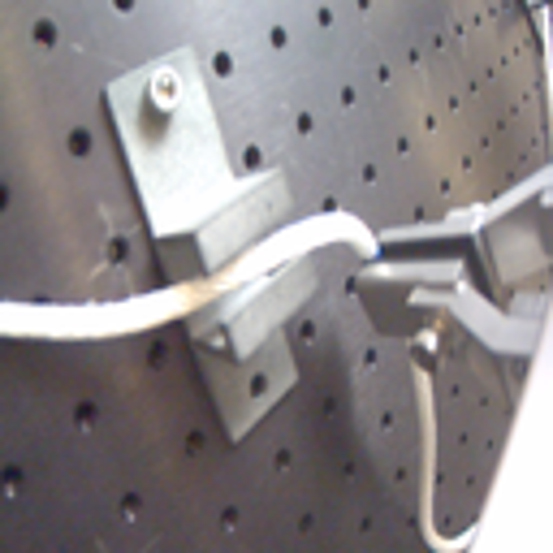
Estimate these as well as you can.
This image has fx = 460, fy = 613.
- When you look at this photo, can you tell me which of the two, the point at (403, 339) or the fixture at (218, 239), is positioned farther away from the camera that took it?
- Probably the point at (403, 339).
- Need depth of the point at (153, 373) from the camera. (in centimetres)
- Maybe 12.4cm.
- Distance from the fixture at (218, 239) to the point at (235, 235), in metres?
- 0.005m
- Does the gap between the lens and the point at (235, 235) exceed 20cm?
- no
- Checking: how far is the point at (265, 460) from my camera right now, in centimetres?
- The point at (265, 460) sits about 14.8cm away.
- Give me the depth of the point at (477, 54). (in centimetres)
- About 23.2cm from the camera.
